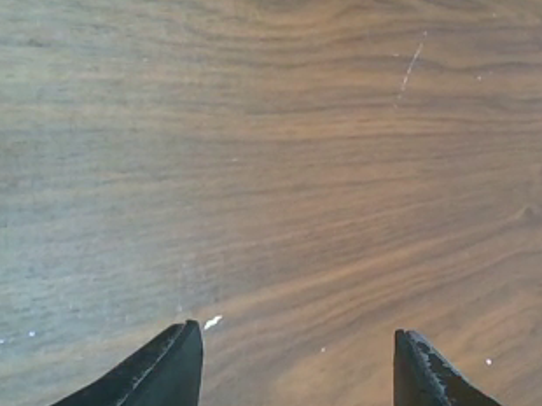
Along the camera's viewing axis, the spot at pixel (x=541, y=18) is 41.2 cm out.
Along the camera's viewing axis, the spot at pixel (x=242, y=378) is 29.6 cm out.
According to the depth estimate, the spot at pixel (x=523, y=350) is 44.0 cm from the camera.
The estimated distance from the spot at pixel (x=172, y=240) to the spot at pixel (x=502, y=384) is 26.8 cm.
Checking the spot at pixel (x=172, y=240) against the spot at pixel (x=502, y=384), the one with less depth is the spot at pixel (x=172, y=240).
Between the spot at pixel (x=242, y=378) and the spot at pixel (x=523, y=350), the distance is 23.3 cm.
